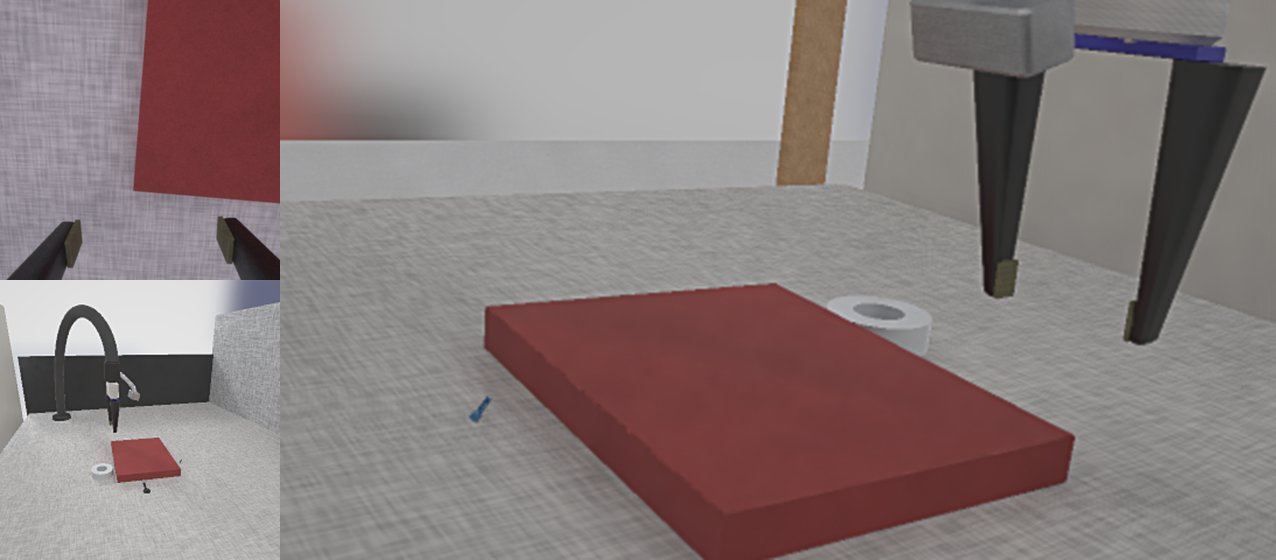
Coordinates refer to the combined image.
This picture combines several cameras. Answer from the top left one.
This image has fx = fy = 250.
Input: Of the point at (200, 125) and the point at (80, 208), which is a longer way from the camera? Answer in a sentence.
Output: It would be the point at (80, 208).
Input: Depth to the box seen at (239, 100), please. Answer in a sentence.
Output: The camera is 15.3cm from the box seen at (239, 100).
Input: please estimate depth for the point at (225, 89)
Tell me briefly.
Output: Approximately 15.2cm.
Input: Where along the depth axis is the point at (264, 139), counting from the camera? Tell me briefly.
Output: About 15.9cm from the camera.
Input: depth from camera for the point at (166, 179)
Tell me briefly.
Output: Maybe 17.0cm.
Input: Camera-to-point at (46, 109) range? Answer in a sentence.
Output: That's 18.5cm.
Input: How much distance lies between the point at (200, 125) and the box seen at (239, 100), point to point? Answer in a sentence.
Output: They're about 2.8cm apart.
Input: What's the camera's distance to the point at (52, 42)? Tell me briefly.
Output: 17.2cm from the camera.
